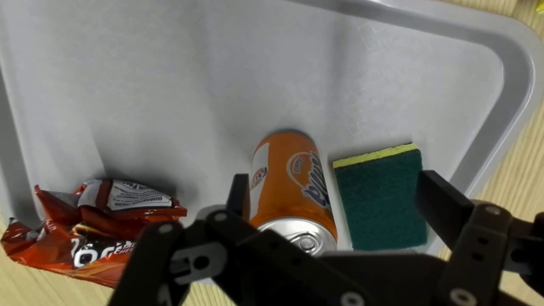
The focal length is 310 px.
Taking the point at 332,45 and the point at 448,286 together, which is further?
the point at 332,45

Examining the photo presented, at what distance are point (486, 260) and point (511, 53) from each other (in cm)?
19.8

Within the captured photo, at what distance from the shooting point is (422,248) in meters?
0.307

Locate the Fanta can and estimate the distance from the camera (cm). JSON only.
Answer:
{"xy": [287, 183], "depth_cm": 19.3}

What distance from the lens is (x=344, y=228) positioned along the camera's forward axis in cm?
30.6

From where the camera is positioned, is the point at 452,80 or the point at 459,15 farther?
the point at 452,80

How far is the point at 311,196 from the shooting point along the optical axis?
0.186 meters

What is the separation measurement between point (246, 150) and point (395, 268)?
0.185 meters

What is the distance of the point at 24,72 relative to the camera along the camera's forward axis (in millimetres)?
226

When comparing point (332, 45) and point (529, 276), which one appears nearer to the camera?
point (529, 276)

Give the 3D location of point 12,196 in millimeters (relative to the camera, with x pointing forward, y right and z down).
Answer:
(259, -217, 36)

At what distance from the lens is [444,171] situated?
27.2 cm

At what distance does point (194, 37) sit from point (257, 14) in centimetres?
4.6

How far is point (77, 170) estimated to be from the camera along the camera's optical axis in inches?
10.54

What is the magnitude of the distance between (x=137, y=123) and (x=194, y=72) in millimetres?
64

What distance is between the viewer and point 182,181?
0.279 meters

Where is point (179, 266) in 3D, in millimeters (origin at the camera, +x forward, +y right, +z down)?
(105, -32, 38)

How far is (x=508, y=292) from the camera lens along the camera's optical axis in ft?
1.163

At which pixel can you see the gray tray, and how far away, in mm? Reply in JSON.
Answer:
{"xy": [148, 84], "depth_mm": 233}
